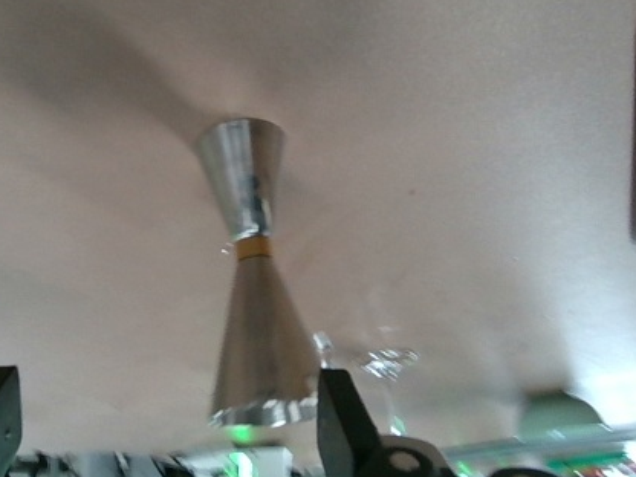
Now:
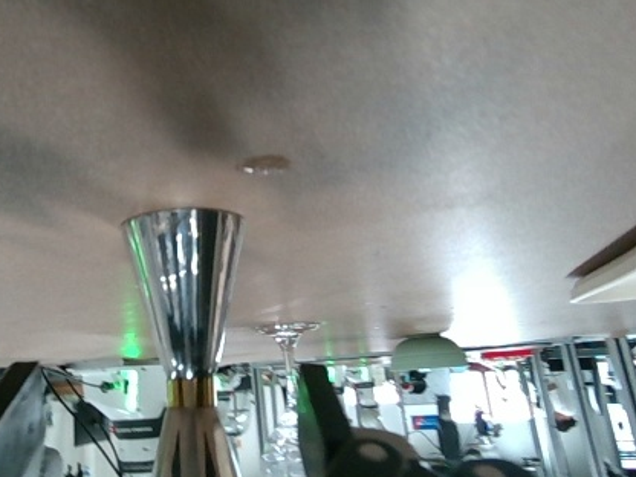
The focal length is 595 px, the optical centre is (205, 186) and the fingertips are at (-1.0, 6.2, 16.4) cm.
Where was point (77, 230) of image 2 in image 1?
[162, 158]
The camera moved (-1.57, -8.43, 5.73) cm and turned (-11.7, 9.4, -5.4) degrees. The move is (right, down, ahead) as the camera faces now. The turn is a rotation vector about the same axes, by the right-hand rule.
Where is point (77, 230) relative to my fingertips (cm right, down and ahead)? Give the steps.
In image 1: (162, 158)
Lens distortion: small
With the camera's turn undone = (162, 158) rotated by (11.7, -9.4, 5.4) degrees = (68, 22)
Parallax in y = 22 − 230 = -208 px
Pixels from centre = 22 − 186 = -164 px
Depth = (focal length × move down − pixels from centre × move ahead) / parallax = (595 × (-8.43) − (-164) × 5.73) / (-208) = (-5015.85 − (-939.72)) / (-208) = -4076.13 / (-208) = 19.6 cm
Right of the camera = (x − centre x) × depth / focal length = (77 − 205) × 19.6 / 595 = -4.2 cm
Down from the camera = (y − centre y) × depth / focal length = (230 − 186) × 19.6 / 595 = 1.4 cm
Offset = (right, down, depth) − fingertips = (-4.2, 1.4, 19.6) − (-1.0, 6.2, 16.4) = (-3.2, -4.8, 3.2) cm
Between the fingers? no
